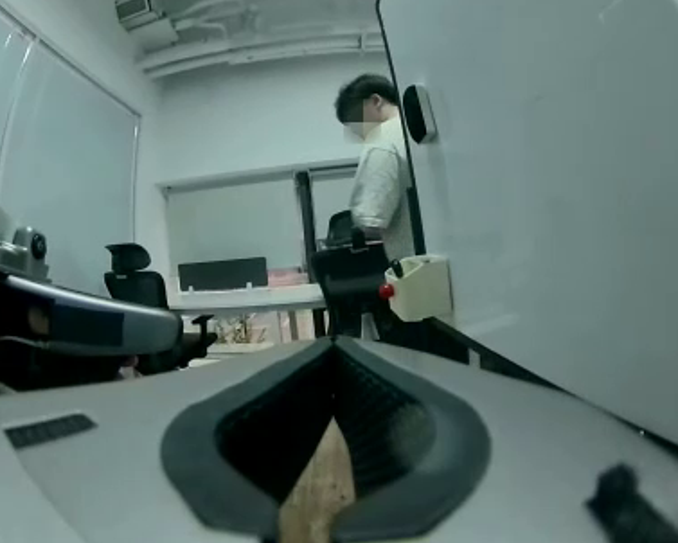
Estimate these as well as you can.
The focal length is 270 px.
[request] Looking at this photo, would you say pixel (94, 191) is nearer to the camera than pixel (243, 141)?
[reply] Yep
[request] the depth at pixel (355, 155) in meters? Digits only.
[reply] 2.24
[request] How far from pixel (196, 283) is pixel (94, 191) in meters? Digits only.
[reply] 1.08
